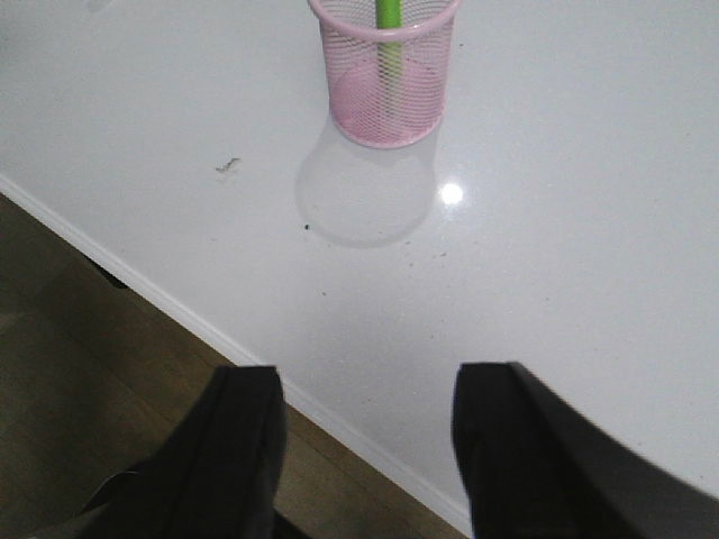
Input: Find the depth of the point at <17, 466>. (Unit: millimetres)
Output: 1058 mm, roughly.
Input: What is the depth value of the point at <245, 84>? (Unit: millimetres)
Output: 411 mm from the camera.
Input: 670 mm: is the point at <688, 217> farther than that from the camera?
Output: No.
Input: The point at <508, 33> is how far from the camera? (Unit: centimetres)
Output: 41.7 cm, roughly.
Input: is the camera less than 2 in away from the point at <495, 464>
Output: No.
